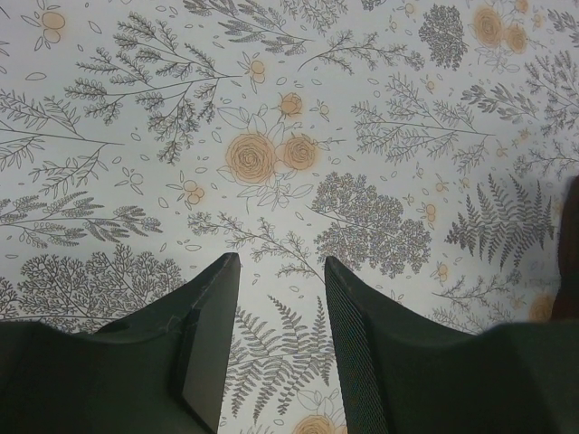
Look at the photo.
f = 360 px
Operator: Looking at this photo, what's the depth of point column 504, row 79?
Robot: Roughly 36.5 cm.
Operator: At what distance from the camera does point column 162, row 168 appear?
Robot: Roughly 25.2 cm.
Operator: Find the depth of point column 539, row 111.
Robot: Roughly 38.3 cm.
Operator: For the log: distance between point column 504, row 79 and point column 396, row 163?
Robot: Roughly 16.5 cm.
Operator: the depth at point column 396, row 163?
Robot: Roughly 32.0 cm.
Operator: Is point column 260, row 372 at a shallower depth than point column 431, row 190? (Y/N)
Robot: Y.
